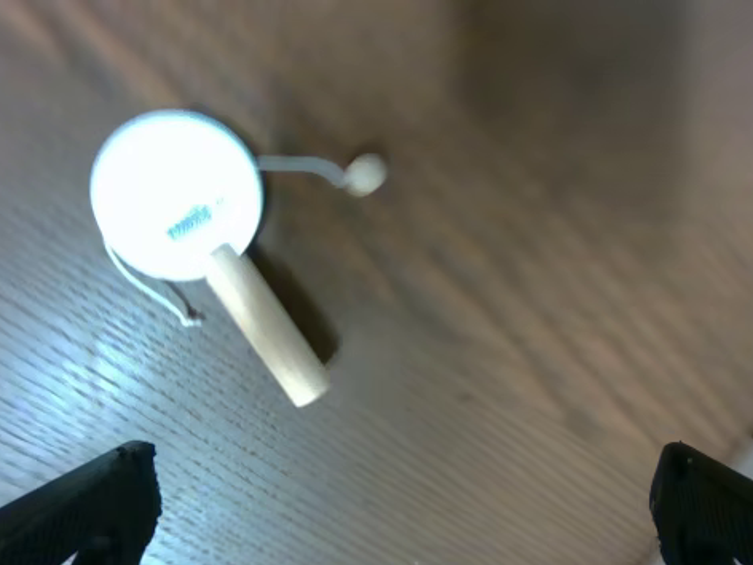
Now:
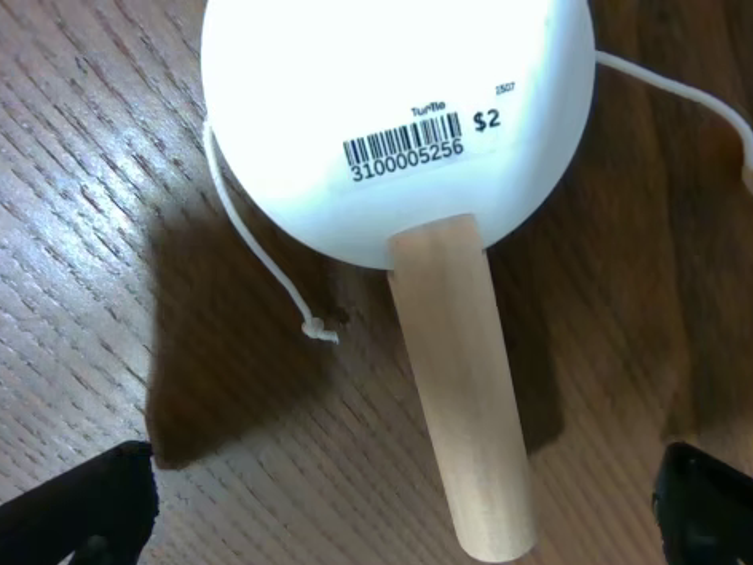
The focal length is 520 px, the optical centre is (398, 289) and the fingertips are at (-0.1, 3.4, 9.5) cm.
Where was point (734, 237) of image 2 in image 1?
[363, 214]
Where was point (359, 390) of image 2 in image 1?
[224, 350]
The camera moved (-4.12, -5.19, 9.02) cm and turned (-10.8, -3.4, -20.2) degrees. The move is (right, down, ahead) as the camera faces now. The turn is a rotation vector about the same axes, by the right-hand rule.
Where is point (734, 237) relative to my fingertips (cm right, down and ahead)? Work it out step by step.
In image 1: (363, 214)
Lens distortion: small
With the camera's turn undone = (363, 214) rotated by (10.8, 3.4, 20.2) degrees = (439, 110)
Disparity in x = 439 - 734 = -295 px
Pixels from centre = 439 - 398 = 41 px
Depth = (focal length · move right - pixels from centre · move ahead) / disparity = (520 · (-4.12) - 41 · 9.02) / (-295) = (-2142.4 - 369.82) / (-295) = -2512.22 / (-295) = 8.5 cm
Right of the camera = (x - centre x) · depth / focal length = (734 - 398) · 8.5 / 520 = 5.5 cm
Down from the camera = (y - centre y) · depth / focal length = (237 - 289) · 8.5 / 520 = -0.8 cm
From the fingertips = (right, down, depth) - fingertips = (5.5, -0.8, 8.5) - (-0.1, 3.4, 9.5) = (5.6, -4.2, -1.0) cm
Between the fingers? no
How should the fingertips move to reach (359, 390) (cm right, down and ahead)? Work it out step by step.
In image 1: (224, 350)
Lens distortion: small
With the camera's turn undone = (224, 350) rotated by (10.8, 3.4, 20.2) degrees = (263, 196)
Disparity in y = 196 - 390 = -194 px
Pixels from centre = 196 - 289 = -93 px
Depth = (focal length · move down - pixels from centre · move ahead) / disparity = (520 · (-5.19) - (-93) · 9.02) / (-194) = (-2698.8 - (-838.86)) / (-194) = -1859.94 / (-194) = 9.6 cm
Right of the camera = (x - centre x) · depth / focal length = (359 - 398) · 9.6 / 520 = -0.7 cm
Down from the camera = (y - centre y) · depth / focal length = (390 - 289) · 9.6 / 520 = 1.9 cm
From the fingertips = (right, down, depth) - fingertips = (-0.7, 1.9, 9.6) - (-0.1, 3.4, 9.5) = (-0.6, -1.5, 0.1) cm
Between the fingers? maybe
